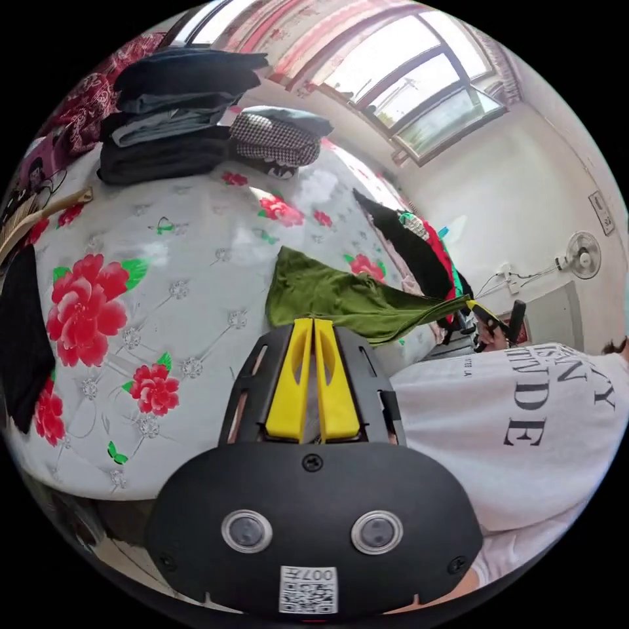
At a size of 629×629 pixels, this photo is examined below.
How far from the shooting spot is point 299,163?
46.8 cm

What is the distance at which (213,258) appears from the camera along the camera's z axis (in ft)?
1.044

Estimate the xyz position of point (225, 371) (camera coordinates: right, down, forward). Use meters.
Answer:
(-0.148, 0.083, 0.272)

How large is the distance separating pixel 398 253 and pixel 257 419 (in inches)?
37.39

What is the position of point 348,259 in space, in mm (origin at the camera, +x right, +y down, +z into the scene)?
(106, -198, 578)

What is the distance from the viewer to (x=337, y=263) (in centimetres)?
53.5

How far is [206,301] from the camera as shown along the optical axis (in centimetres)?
28.9

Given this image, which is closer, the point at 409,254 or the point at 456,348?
the point at 409,254

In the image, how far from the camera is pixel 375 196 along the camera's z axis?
1.088 meters

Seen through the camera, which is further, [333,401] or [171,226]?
[171,226]

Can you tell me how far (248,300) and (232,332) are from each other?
7.2cm

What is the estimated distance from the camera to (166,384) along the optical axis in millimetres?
209

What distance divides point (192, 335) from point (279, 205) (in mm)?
439

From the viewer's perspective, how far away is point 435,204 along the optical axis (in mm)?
1623

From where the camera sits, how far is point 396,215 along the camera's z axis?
0.761 metres

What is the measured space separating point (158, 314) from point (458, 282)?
4.631ft

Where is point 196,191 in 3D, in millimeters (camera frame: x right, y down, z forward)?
(-300, -319, 331)

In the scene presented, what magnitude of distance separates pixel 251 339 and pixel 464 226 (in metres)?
2.315

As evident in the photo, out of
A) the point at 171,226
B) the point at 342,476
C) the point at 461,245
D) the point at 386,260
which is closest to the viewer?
the point at 342,476

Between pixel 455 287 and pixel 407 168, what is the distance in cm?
189.8

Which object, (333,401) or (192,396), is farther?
(192,396)

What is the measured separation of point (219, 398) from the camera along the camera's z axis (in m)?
0.250

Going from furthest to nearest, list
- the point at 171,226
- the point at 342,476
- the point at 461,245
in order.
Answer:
1. the point at 461,245
2. the point at 171,226
3. the point at 342,476
